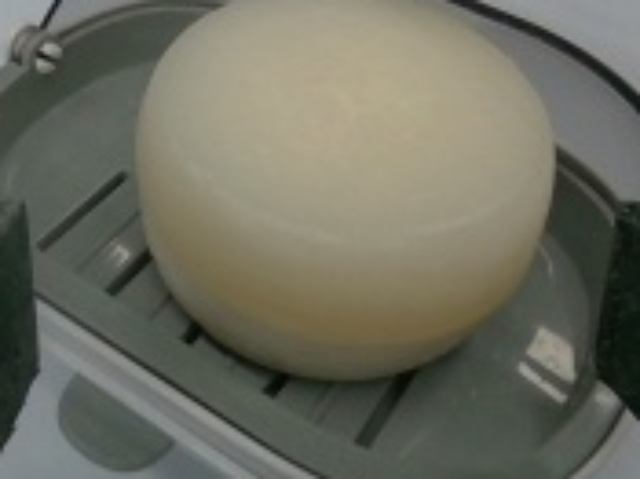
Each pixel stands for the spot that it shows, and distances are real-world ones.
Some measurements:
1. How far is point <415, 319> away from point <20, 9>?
About 15.3 centimeters.
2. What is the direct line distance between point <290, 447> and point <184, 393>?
They're about 1.8 centimeters apart.
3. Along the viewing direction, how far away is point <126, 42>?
Point <126, 42> sits about 16.6 centimeters away.
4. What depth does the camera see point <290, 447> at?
Estimated at 11.2 centimeters.
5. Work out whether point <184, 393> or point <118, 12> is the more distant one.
Point <118, 12>, by depth.
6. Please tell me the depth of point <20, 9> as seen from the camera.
Estimated at 21.3 centimeters.
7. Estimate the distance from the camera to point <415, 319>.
I'd say 12.5 centimeters.
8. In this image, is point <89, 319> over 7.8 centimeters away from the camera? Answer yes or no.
Yes
